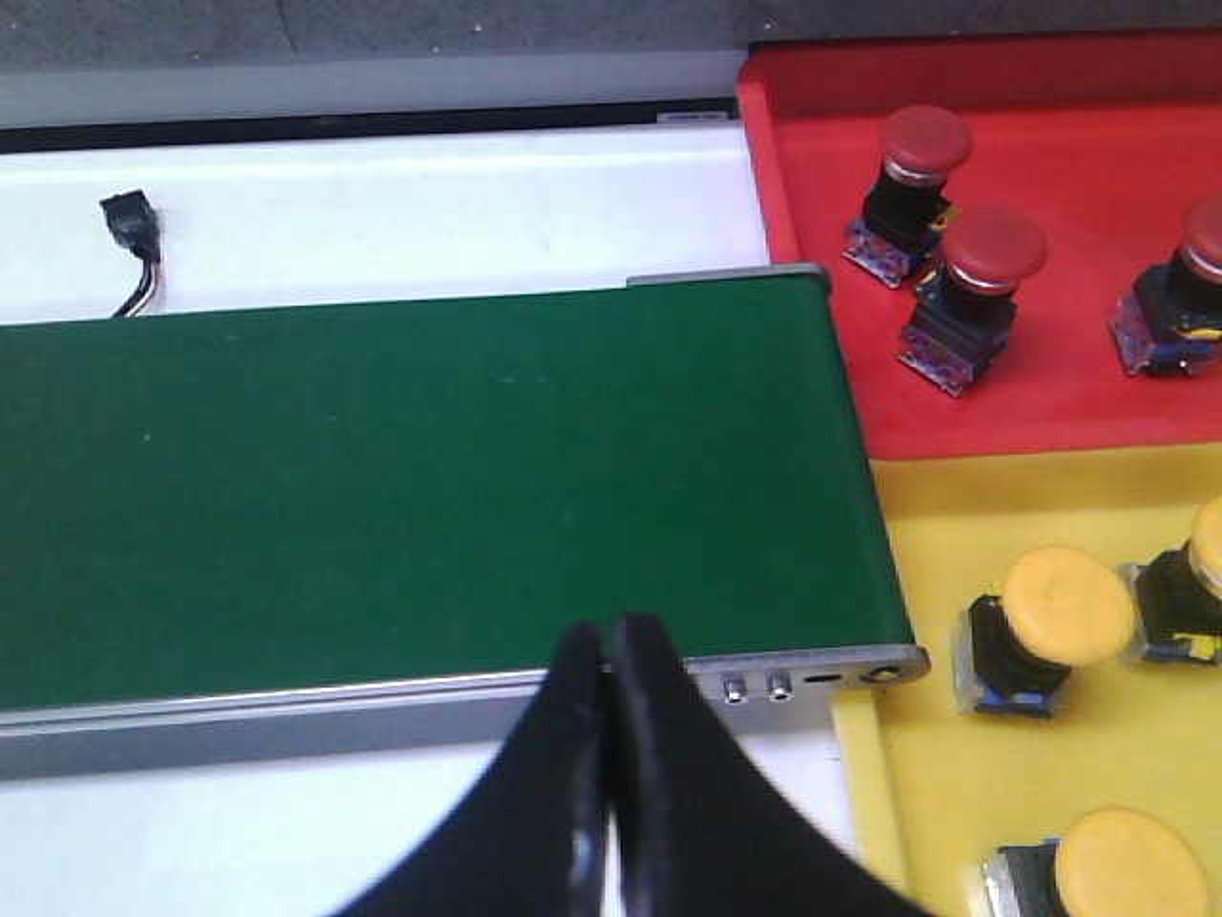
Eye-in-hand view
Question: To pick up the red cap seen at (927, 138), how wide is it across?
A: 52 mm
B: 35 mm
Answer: B

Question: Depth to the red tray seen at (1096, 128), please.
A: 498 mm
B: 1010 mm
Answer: A

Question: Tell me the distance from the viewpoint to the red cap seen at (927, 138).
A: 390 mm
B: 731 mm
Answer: A

